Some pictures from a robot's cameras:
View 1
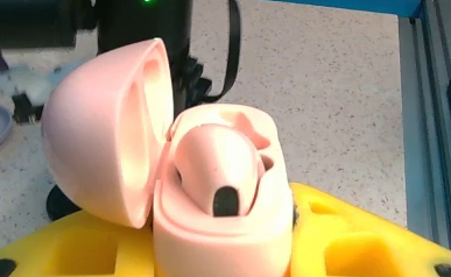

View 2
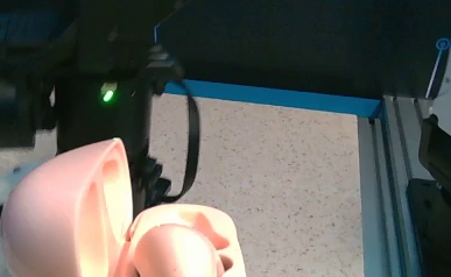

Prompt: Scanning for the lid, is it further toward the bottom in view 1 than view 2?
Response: no

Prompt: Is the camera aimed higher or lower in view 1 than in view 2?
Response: lower

